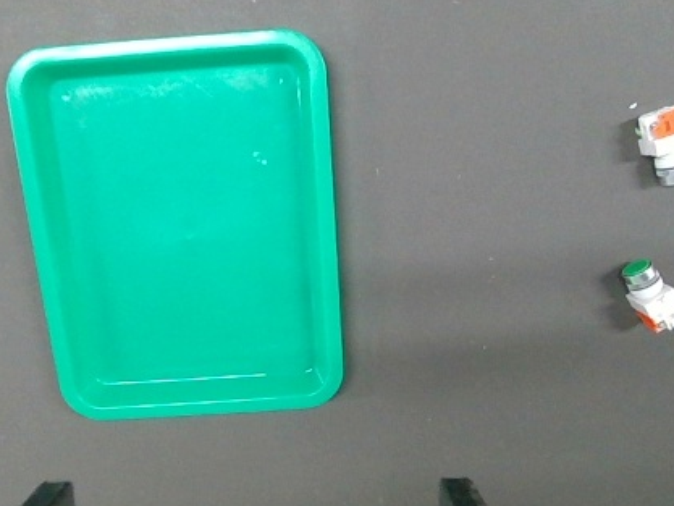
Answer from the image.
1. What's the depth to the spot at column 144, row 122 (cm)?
53.9 centimeters.
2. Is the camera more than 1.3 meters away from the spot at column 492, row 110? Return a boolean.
False
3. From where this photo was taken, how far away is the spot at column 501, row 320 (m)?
0.598 meters.
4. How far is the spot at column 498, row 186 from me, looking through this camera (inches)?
22.5 inches.
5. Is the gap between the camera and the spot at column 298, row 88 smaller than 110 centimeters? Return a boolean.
True
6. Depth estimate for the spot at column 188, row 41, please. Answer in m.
0.514 meters.
